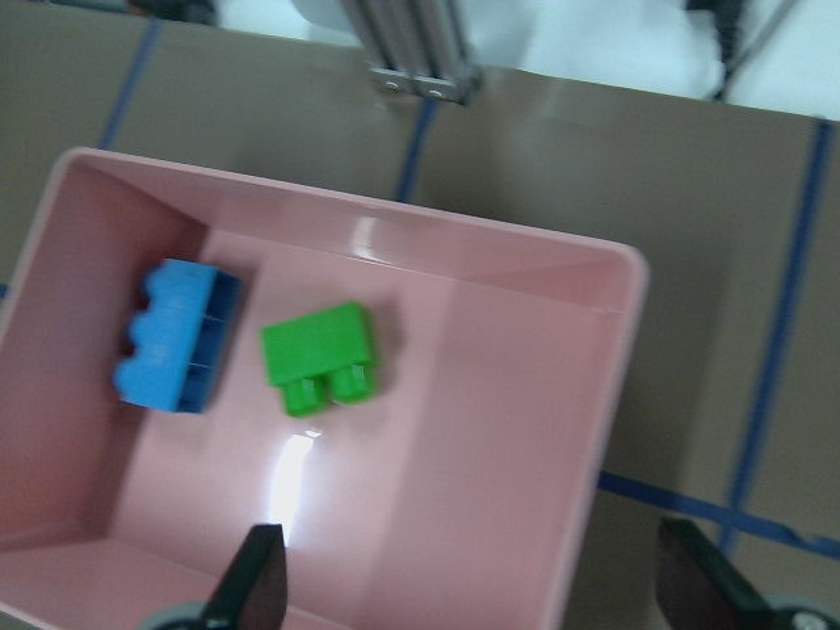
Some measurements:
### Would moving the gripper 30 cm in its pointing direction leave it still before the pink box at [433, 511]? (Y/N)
N

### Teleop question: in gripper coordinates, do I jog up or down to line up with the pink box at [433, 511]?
down

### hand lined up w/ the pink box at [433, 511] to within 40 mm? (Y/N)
N

